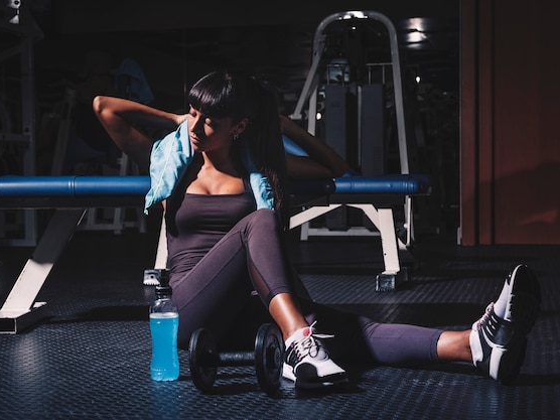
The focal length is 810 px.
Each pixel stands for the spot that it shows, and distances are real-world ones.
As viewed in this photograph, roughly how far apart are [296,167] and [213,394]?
2.49 feet

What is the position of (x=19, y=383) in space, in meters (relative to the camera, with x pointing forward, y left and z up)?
(1.83, 0.59, -0.39)

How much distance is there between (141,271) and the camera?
13.6 feet

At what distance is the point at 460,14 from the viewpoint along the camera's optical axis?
5.44 metres

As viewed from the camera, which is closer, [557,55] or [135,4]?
[557,55]

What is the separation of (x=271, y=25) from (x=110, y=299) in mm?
6294

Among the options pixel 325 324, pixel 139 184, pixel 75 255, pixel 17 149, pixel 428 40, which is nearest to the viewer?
pixel 325 324

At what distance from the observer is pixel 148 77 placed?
381 inches

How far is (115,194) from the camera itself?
2464mm

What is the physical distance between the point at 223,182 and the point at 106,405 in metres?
0.61

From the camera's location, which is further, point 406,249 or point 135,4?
point 135,4

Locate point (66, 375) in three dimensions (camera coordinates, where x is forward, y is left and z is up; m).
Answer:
(1.91, 0.50, -0.39)

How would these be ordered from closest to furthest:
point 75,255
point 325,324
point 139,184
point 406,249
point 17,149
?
point 325,324 < point 139,184 < point 406,249 < point 75,255 < point 17,149

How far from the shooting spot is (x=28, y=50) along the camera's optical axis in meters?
5.61

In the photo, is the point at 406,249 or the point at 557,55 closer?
the point at 406,249

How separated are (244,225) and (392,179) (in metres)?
1.44

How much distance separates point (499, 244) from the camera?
5488 mm

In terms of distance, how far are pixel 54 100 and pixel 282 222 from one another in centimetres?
851

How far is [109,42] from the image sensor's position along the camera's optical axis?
949 centimetres

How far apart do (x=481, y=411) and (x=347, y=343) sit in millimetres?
421

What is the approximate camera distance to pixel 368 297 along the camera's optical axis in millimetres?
3153

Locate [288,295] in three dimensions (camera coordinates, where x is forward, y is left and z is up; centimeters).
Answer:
(170, -2, -18)

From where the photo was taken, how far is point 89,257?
16.3 ft
